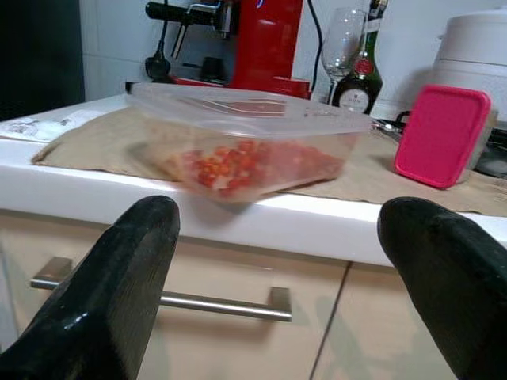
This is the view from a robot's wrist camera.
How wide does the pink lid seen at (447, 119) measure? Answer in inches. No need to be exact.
Looks like 3 inches.
